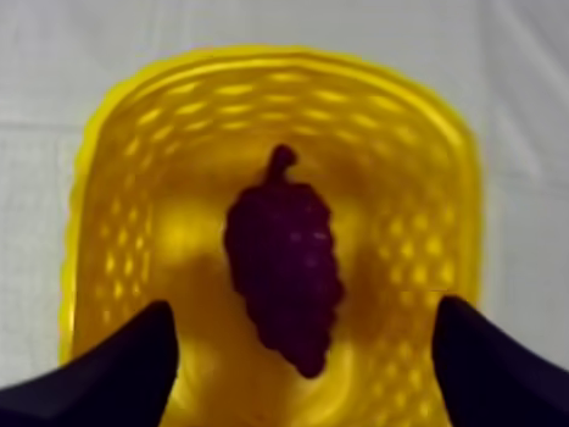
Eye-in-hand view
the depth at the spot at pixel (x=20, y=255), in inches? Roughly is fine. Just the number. 11
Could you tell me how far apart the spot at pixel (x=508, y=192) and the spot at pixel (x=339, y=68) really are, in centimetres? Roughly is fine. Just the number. 18
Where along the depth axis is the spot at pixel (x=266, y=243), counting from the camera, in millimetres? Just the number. 251
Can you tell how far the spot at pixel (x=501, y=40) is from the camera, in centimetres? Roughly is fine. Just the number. 34
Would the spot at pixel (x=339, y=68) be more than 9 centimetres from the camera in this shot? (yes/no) Yes
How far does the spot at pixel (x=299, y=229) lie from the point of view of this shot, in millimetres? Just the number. 251
